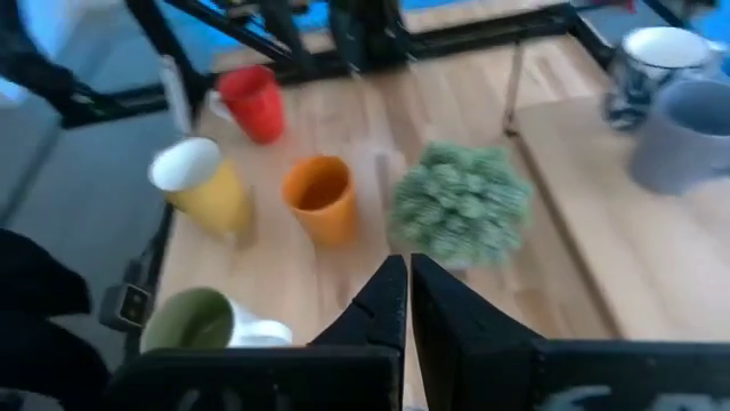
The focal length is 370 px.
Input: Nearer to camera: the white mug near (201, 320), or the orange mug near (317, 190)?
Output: the white mug
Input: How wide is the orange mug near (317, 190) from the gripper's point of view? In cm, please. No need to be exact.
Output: about 8 cm
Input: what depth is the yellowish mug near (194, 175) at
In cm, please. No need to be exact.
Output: about 47 cm
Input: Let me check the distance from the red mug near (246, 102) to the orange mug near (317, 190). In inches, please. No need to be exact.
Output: about 7 in
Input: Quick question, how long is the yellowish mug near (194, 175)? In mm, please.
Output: about 145 mm
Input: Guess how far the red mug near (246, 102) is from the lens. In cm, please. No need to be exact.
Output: about 54 cm
